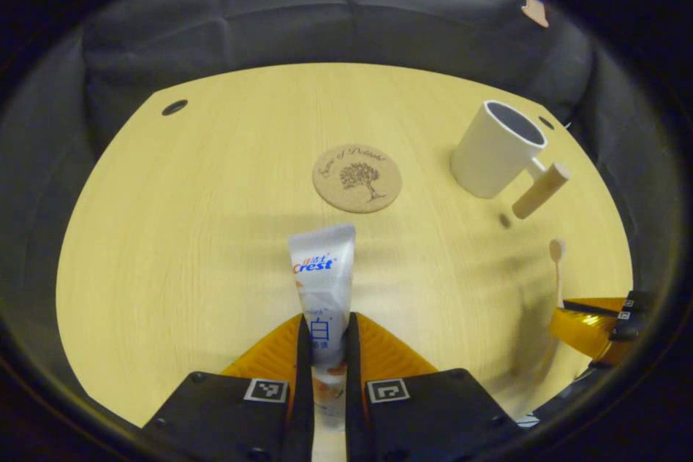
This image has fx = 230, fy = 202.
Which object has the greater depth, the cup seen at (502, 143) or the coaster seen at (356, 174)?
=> The coaster sits farther back.
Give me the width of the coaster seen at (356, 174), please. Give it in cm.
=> Roughly 10.1 cm.
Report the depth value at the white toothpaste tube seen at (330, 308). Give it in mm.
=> Depth: 116 mm.
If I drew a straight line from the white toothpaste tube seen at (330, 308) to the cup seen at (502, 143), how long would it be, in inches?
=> That's roughly 9.0 in.
